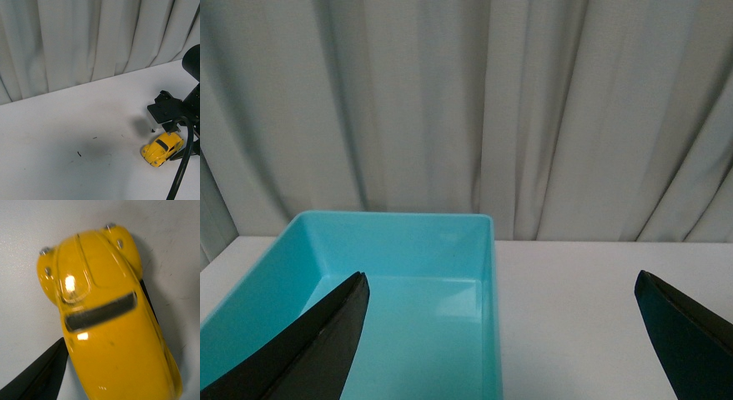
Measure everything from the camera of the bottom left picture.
lateral correction for the beetle at [106, 325] - Left
wrist-cam vertical offset from the tool axis to the beetle at [106, 325] - 23 mm up
